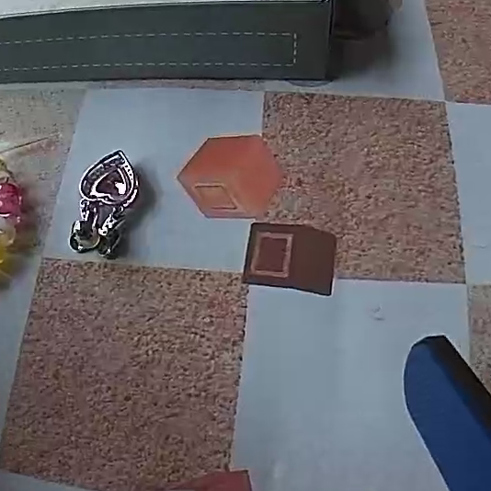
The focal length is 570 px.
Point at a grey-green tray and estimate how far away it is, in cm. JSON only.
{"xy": [30, 57], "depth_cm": 19.5}
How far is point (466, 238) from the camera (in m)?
0.155
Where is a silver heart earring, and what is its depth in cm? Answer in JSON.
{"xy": [104, 204], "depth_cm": 17.2}
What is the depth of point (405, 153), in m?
0.173
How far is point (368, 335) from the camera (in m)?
0.146
